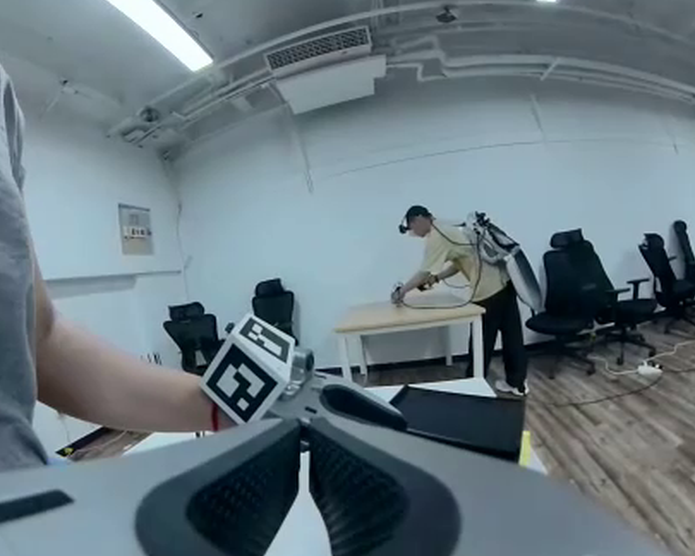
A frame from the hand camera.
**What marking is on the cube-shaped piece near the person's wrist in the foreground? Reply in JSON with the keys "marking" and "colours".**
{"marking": "square blocky code markers", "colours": ["black", "white"]}

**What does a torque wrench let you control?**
It lets you control how tightly a bolt or nut is turned.

**Report the depth value at the box at (460, 419).**
1.3 feet

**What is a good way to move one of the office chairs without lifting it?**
Roll it by the backrest

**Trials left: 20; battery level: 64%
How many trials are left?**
20 trials

**How far from the camera would you say the point at (201, 86) is?**
6.5 feet

**How far does the point at (237, 271) lie from the point of view of this shot?**
8.9 feet

**how far apart the point at (237, 271) and the box at (460, 419)**
8.9 feet

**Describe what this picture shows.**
In a white-walled room with black office chairs, a person in a yellow shirt and black cap leans over a light wooden table, while a gripper and another person's arm are seen up close.

